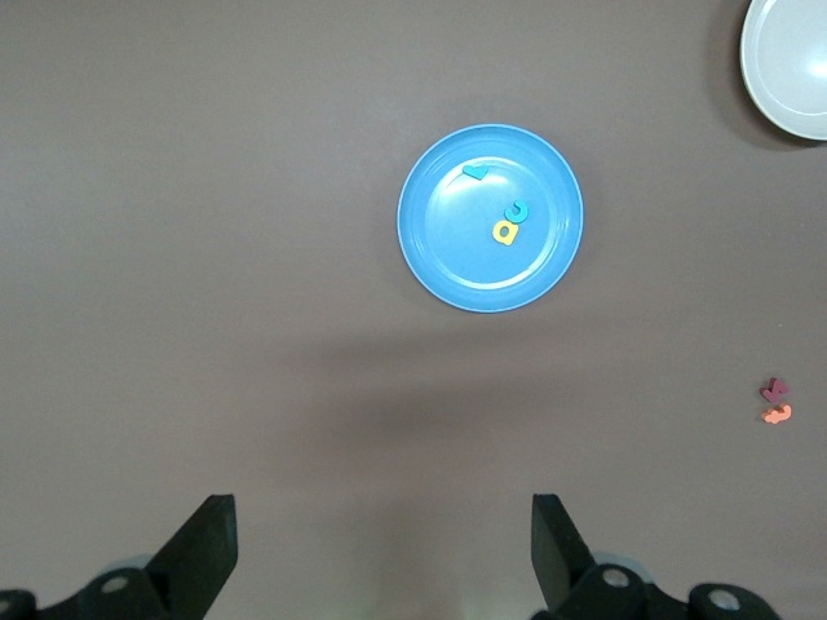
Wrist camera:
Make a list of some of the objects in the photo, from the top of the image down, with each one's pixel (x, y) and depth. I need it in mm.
1. white plate: [783, 43], 509 mm
2. blue plate: [490, 217], 547 mm
3. yellow foam letter: [512, 229], 547 mm
4. orange foam piece: [774, 415], 586 mm

